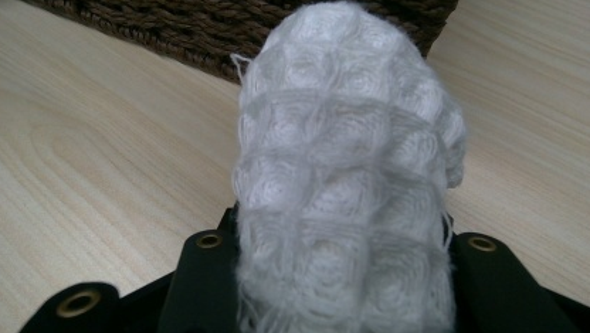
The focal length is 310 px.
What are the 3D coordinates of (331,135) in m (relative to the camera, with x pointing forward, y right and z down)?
(0.066, 0.008, -0.007)

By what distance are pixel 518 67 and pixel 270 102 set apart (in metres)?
0.166

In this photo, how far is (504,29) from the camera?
0.180 metres

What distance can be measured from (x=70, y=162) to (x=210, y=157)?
0.211ft

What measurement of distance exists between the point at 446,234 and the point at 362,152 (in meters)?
0.031

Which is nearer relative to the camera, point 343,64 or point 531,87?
point 343,64

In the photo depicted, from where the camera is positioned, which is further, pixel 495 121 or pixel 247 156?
pixel 495 121

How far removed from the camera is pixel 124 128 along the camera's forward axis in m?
0.149

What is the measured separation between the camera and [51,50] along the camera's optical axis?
0.554 feet

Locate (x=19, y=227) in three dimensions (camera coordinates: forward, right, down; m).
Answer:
(0.128, -0.115, 0.025)

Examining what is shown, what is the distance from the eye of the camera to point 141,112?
152 millimetres

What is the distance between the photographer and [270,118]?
70mm

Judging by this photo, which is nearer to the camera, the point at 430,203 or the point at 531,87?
the point at 430,203

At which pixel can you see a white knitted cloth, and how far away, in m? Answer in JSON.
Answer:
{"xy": [343, 183], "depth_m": 0.063}

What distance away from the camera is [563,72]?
0.166 m

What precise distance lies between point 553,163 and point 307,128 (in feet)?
0.464

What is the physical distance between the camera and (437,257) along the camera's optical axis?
64 millimetres

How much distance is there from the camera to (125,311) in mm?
64
